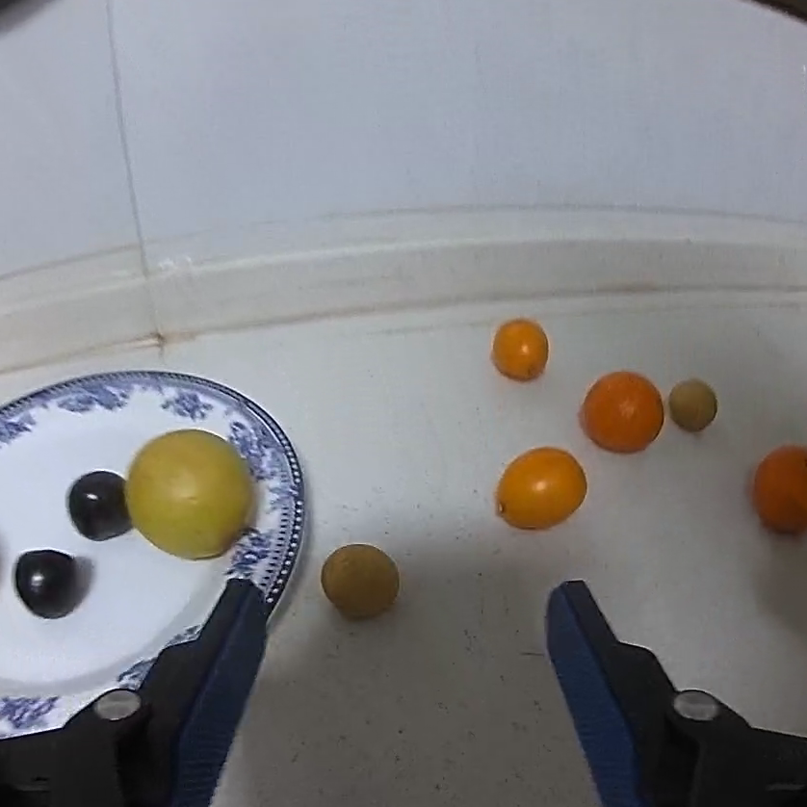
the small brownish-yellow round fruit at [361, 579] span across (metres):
0.03
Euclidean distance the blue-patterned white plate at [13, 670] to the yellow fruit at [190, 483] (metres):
0.10
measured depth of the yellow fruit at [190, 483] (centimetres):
20
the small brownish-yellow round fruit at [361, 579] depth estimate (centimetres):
20
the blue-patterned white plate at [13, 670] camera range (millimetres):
175
